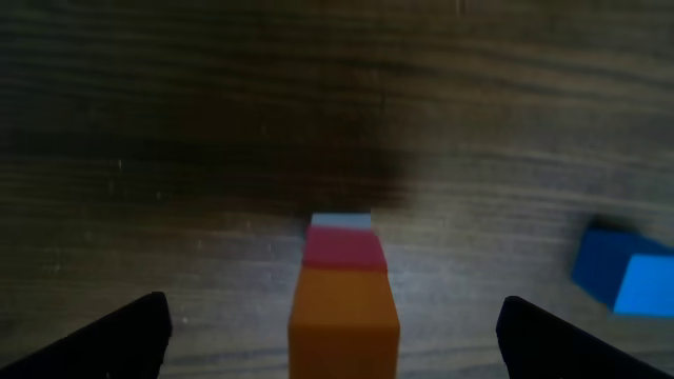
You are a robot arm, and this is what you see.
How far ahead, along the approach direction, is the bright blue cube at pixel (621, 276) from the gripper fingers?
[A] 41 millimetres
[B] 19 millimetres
[A]
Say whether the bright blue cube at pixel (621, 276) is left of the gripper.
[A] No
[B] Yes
[A]
